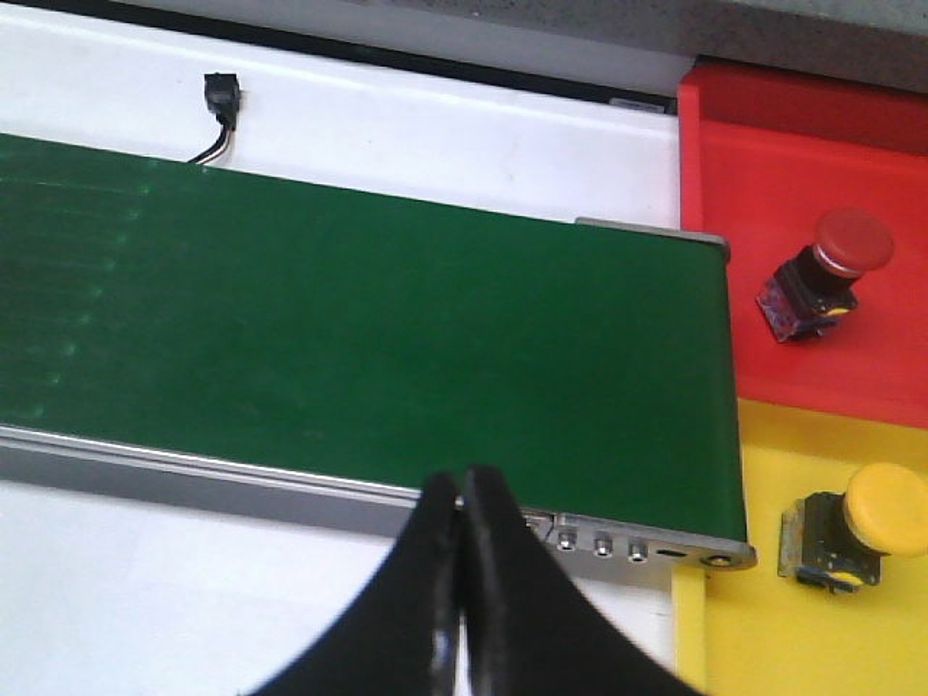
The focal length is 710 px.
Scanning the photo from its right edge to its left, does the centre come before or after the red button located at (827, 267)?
after
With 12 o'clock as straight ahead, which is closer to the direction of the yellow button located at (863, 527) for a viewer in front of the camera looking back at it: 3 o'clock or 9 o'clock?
9 o'clock
